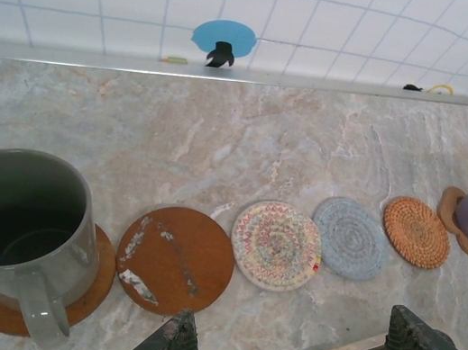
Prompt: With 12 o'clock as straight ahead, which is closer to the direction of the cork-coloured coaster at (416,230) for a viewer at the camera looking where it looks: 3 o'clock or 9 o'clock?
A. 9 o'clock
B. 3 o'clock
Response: B

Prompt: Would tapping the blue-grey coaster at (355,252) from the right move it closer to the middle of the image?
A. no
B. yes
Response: B

